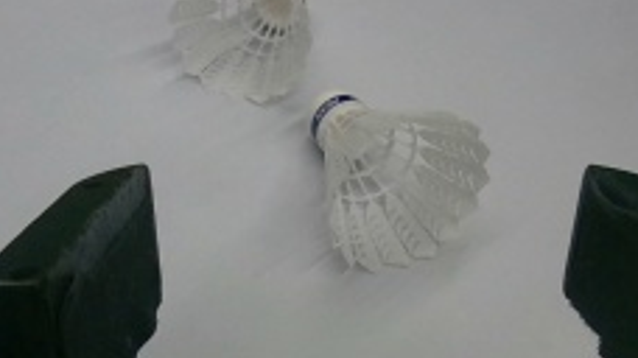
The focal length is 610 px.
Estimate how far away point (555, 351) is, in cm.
22.3
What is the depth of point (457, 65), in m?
0.330
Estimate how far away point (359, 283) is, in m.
0.228
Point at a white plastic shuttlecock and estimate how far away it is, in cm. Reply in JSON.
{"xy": [236, 18], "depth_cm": 28.1}
